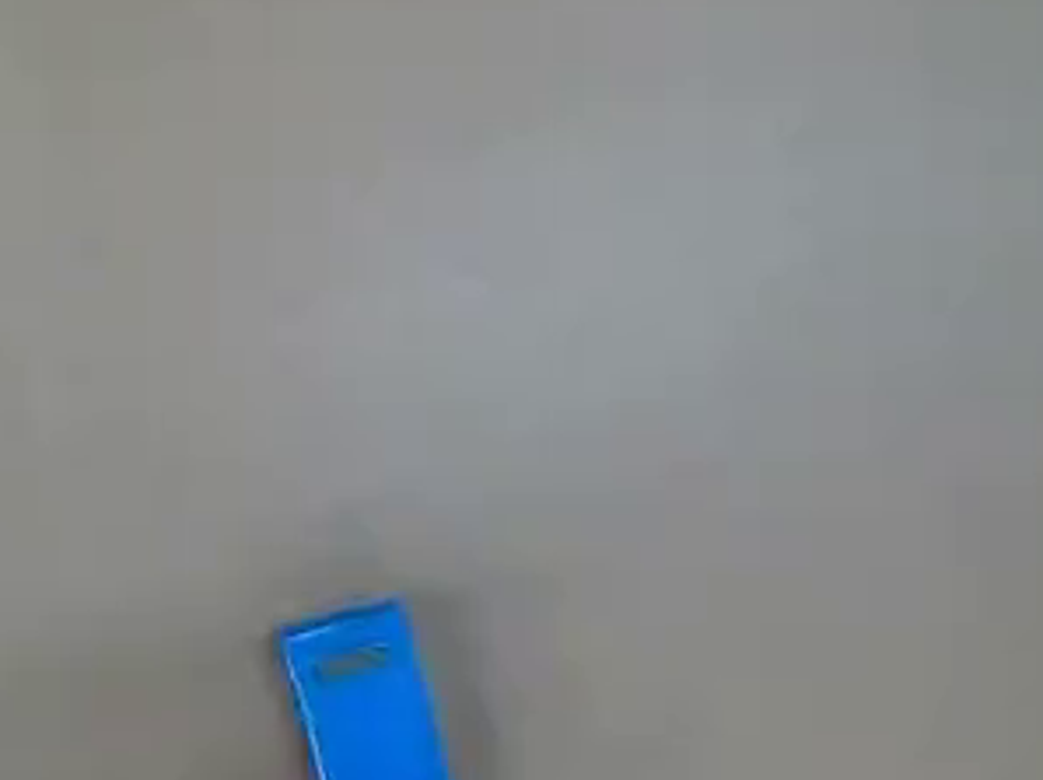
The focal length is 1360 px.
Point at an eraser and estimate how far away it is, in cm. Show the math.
Pixel: (376, 736)
Opposite edges: (307, 758), (439, 724)
Size in the image = sqrt((439 - 307)^2 + (758 - 724)^2) = 136 px
Physical size ≈ 5.6 cm
Depth = focal length * physical size / size in the image = 1360 * 5.6 / 136 = 56.0 cm
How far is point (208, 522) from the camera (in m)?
0.579
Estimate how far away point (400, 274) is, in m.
0.572
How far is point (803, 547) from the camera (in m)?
0.578
